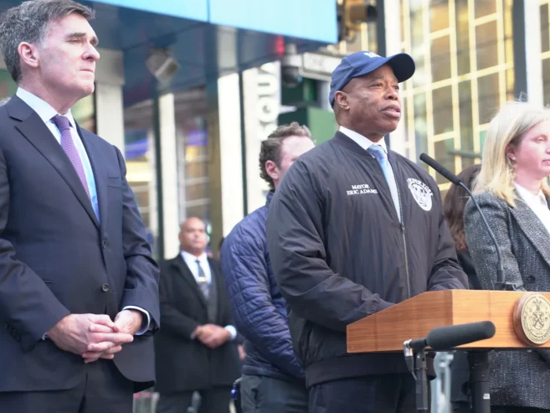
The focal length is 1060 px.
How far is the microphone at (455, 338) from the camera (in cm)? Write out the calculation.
Edge pixels: (404, 344), (495, 331)
Real size across the view ≈ 25.4 cm
Apparent size = √((495 − 404)² + (344 − 331)²) = 92 px
Depth = focal length × real size ÷ apparent size = 1060 × 25.4 ÷ 92 = 292.7 cm
